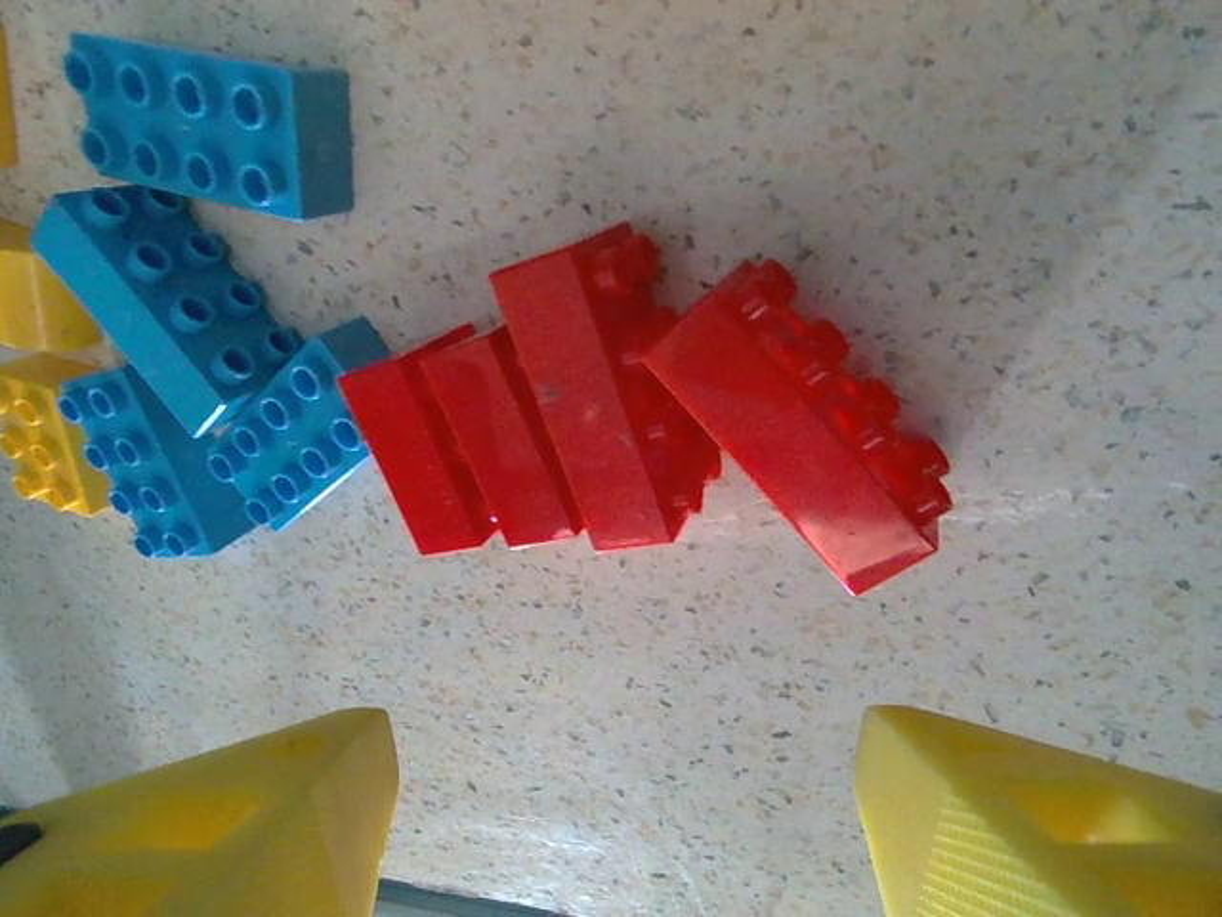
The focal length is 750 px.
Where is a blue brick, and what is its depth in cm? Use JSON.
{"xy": [252, 134], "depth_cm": 16.4}
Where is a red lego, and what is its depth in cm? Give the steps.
Location: (482, 390)
Edge pixels: (462, 343), (542, 541)
Size in the image = √((542 − 462)² + (541 − 343)²) = 214 px
Actual size ≈ 4.7 cm
Distance from the camera = focal length × actual size / size in the image = 750 × 4.7 / 214 = 16.5 cm
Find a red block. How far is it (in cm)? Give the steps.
Location: (757, 373)
Edge pixels: (700, 300), (929, 554)
Size in the image = √((929 − 700)² + (554 − 300)²) = 342 px
Actual size ≈ 6.3 cm
Distance from the camera = focal length × actual size / size in the image = 750 × 6.3 / 342 = 13.8 cm
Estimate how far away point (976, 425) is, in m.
0.154
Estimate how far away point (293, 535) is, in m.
0.248
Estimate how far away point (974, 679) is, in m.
0.179
